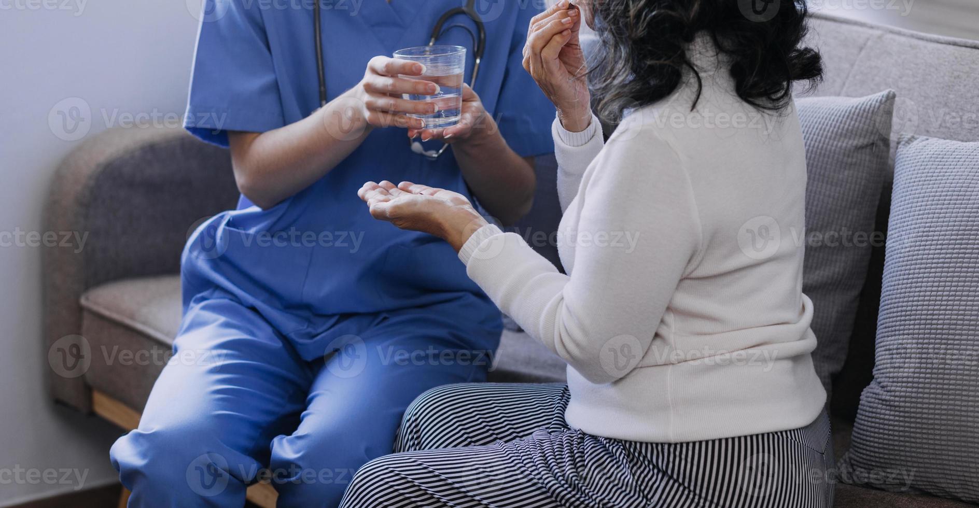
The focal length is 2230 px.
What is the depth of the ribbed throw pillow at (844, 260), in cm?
269.2
